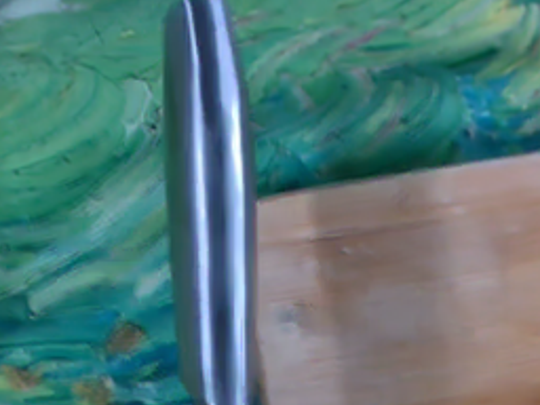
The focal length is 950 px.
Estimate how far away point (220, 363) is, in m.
0.24
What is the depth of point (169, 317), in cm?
33.1
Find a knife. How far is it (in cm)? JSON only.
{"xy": [211, 161], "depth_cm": 24.5}
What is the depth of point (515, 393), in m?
0.31
